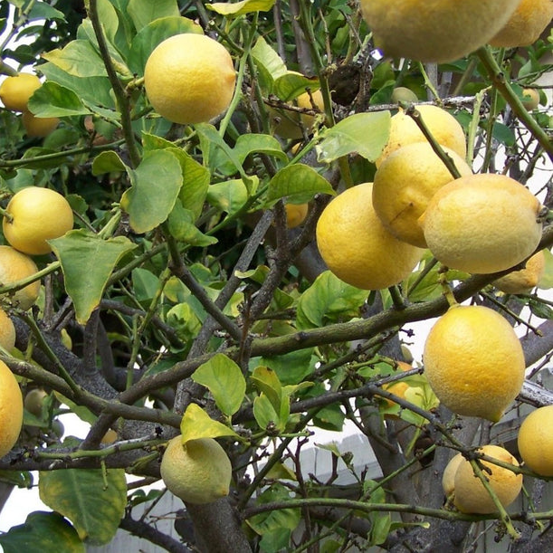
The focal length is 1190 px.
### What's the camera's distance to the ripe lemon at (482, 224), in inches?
Estimated at 31.7 in.

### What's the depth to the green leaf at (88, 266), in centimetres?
About 99.6 cm.

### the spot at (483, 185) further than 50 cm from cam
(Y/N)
Y

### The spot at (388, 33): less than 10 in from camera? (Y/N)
N

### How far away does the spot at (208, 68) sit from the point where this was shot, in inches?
38.8 in or so.

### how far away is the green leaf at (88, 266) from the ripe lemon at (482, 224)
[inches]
I'd say 13.7 in.

